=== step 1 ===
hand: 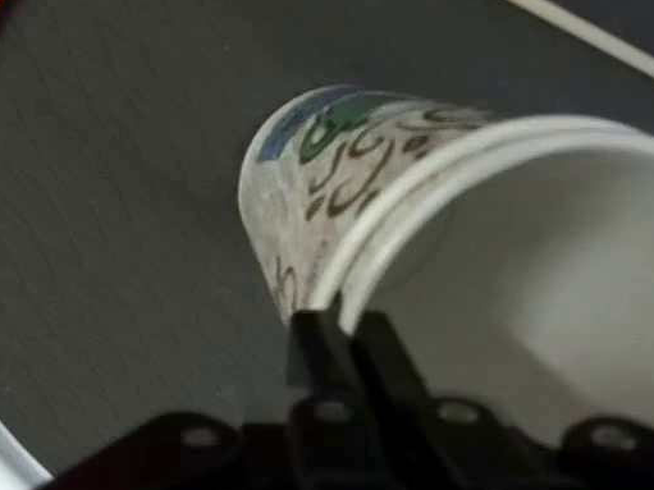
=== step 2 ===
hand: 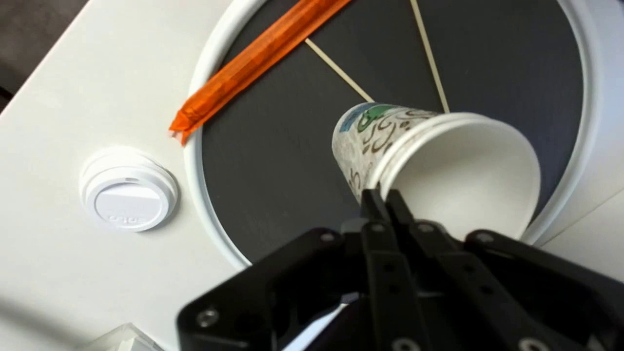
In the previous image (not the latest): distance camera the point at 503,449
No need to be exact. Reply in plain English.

Looks like 5 inches.

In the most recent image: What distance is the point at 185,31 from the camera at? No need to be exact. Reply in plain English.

13 inches or so.

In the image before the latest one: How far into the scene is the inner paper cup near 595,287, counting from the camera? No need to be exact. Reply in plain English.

Around 9 inches.

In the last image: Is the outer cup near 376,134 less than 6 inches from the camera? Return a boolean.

false

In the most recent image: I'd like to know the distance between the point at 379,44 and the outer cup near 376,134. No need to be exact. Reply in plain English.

That's roughly 6 inches.

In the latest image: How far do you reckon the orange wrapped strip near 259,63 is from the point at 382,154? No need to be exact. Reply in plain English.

It's about 7 inches.

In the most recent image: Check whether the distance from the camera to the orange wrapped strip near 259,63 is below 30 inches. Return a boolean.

true

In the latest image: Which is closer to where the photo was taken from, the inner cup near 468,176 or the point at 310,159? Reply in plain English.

Going with the inner cup near 468,176.

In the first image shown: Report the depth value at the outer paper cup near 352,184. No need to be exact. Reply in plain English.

7 inches from the camera.

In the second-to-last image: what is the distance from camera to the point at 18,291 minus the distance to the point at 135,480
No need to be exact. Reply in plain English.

The point at 18,291 sits 7 inches further back.

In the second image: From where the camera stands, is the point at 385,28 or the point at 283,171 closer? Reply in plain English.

Pretty sure it's the point at 385,28.

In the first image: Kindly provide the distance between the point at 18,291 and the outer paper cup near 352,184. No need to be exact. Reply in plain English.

Roughly 6 inches.

